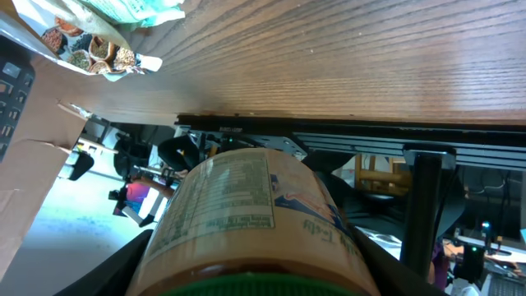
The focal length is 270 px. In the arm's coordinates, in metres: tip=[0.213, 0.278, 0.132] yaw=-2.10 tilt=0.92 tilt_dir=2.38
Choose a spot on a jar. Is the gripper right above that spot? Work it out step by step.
Jar: at (246, 215)
Spot straight below the gripper: above the picture
Gap right in the picture: about -0.006 m
Gap up in the picture: about 0.034 m (measured parallel to the ground, though from here the point appears below the landing spot)
Picture right, in the arm's axes = (cos(yaw), sin(yaw)) = (cos(-2.10), sin(-2.10)) = (-0.505, -0.863)
Picture up, in the arm's axes = (-sin(yaw), cos(yaw)) = (0.863, -0.505)
Move = gap right * picture right + gap up * picture up = -0.006 * (-0.505, -0.863) + 0.034 * (0.863, -0.505) = (0.032, -0.012) m
Target = tip + move = (0.213, 0.278) + (0.032, -0.012) = (0.245, 0.266) m
Length of the move = sqrt(0.032^2 + (-0.012)^2) = 0.034 m
Lined up (within 0.02 m)? 0.034 >= 0.02, so no
